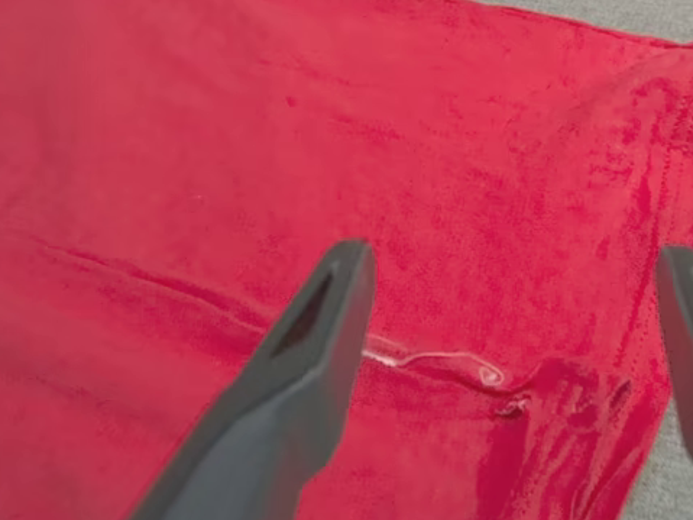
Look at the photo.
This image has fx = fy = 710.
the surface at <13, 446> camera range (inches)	8.5
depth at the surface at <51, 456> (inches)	8.3
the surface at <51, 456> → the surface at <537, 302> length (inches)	5.4
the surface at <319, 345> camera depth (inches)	3.5
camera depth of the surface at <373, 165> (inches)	9.6
